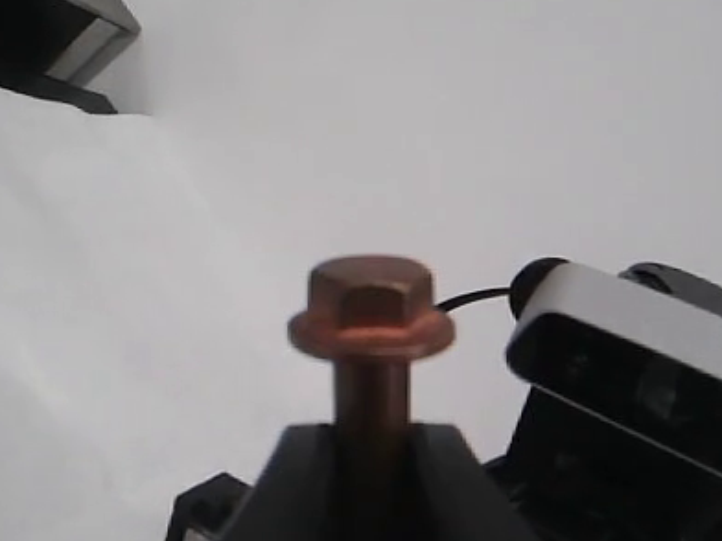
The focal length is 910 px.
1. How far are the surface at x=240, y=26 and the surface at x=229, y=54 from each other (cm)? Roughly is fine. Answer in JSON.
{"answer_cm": 3}
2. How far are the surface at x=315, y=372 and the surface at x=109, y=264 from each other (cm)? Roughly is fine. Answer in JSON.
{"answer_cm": 24}
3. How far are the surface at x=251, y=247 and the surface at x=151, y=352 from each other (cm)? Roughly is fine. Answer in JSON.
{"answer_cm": 27}
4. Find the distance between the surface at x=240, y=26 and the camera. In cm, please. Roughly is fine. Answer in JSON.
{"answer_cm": 82}
